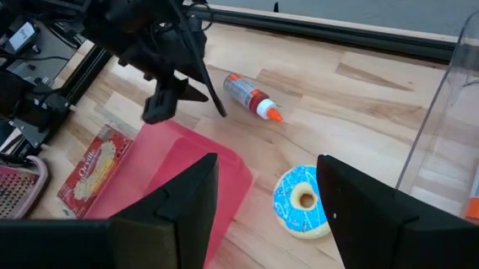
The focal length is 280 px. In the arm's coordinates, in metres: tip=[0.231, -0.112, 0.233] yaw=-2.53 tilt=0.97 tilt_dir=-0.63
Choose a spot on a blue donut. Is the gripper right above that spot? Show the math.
Blue donut: at (303, 221)
Where the gripper would land: (348, 240)
Error right in the picture ≈ -0.041 m
Error up in the picture ≈ 0.019 m
Picture right, in the arm's axes = (cos(yaw), sin(yaw)) = (cos(-2.53), sin(-2.53)) = (-0.819, -0.574)
Picture up, in the arm's axes = (-sin(yaw), cos(yaw)) = (0.574, -0.819)
Move = error right · picture right + error up · picture up = -0.041 · (-0.819, -0.574) + 0.019 · (0.574, -0.819) = (0.044, 0.008) m
New position = tip + move = (0.231, -0.112) + (0.044, 0.008) = (0.275, -0.104) m
Length of the move = √(0.044² + 0.008²) = 0.045 m
Lined up (within 0.02 m)? 0.045 ≥ 0.02, so no
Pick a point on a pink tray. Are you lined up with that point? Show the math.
Pink tray: at (168, 147)
Where the gripper would land: (348, 240)
Error right in the picture ≈ -0.263 m
Error up in the picture ≈ 0.159 m
Picture right, in the arm's axes = (cos(yaw), sin(yaw)) = (cos(-2.53), sin(-2.53)) = (-0.819, -0.574)
Picture up, in the arm's axes = (-sin(yaw), cos(yaw)) = (0.574, -0.819)
Move = error right · picture right + error up · picture up = -0.263 · (-0.819, -0.574) + 0.159 · (0.574, -0.819) = (0.307, 0.021) m
New position = tip + move = (0.231, -0.112) + (0.307, 0.021) = (0.538, -0.091) m
Length of the move = √(0.307² + 0.021²) = 0.308 m
Lined up (within 0.02 m)? 0.308 ≥ 0.02, so no
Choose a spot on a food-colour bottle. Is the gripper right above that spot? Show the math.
Food-colour bottle: at (241, 90)
Where the gripper would land: (348, 240)
Error right in the picture ≈ -0.115 m
Error up in the picture ≈ 0.216 m
Picture right, in the arm's axes = (cos(yaw), sin(yaw)) = (cos(-2.53), sin(-2.53)) = (-0.819, -0.574)
Picture up, in the arm's axes = (-sin(yaw), cos(yaw)) = (0.574, -0.819)
Move = error right · picture right + error up · picture up = -0.115 · (-0.819, -0.574) + 0.216 · (0.574, -0.819) = (0.218, -0.111) m
New position = tip + move = (0.231, -0.112) + (0.218, -0.111) = (0.449, -0.223) m
Length of the move = √(0.218² + (-0.111)²) = 0.245 m
Lined up (within 0.02 m)? 0.245 ≥ 0.02, so no
